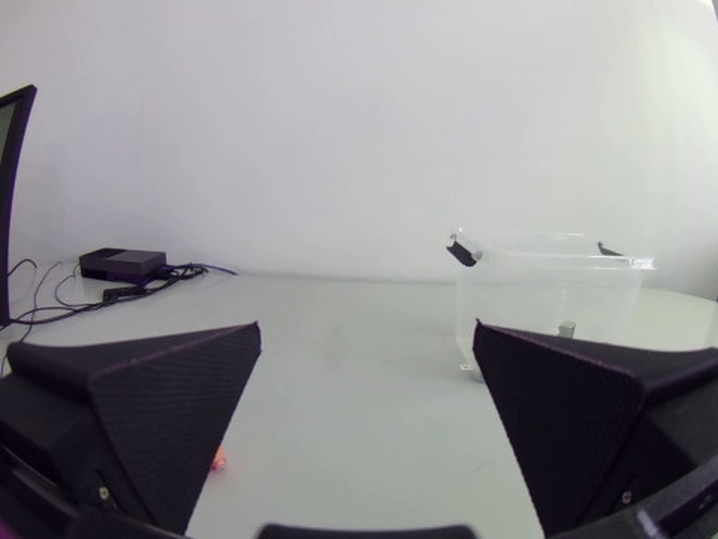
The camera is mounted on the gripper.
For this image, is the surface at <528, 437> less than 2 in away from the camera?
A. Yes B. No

B.

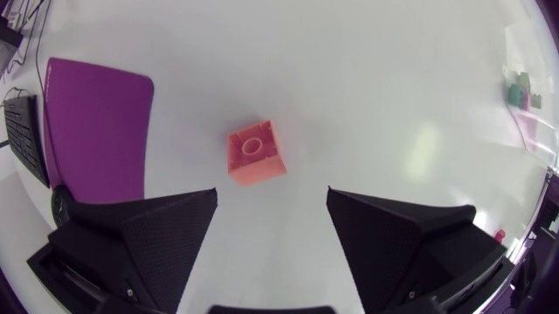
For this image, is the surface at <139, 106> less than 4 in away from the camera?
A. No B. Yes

A.

